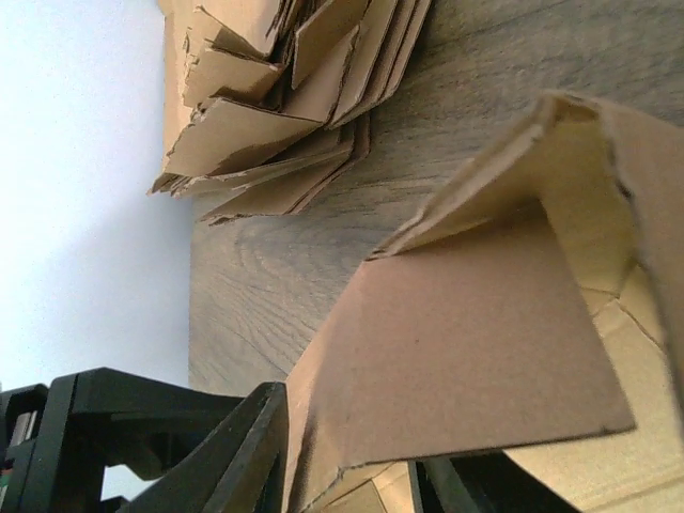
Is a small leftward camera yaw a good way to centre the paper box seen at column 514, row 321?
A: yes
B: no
B

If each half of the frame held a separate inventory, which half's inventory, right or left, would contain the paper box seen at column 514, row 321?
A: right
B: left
A

